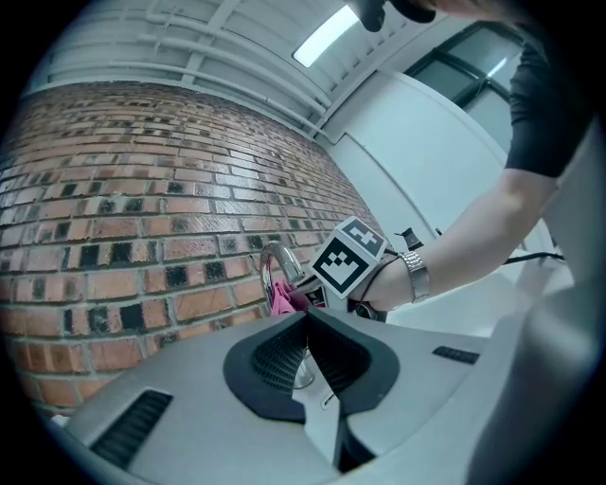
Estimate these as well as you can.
**Question:** Along the viewing direction, how far away is the surface at <327, 152>?
**Answer:** 1.715 metres

**Question:** What distance separates the surface at <235, 299> from the faucet near <285, 256>?
**Answer:** 0.197 metres

**Question:** Which is at a greater distance from the camera, the faucet near <285, 256> or the surface at <410, 187>?
**Answer:** the surface at <410, 187>

**Question:** How far off is the surface at <205, 314> from whoever took this picture?
**Answer:** 0.225 metres

**Question:** Please tell me the depth of the surface at <245, 177> as seen from the camera.
**Answer:** 0.486 metres

**Question:** Looking at this photo, what's the depth of the surface at <235, 299>?
**Answer:** 0.275 metres

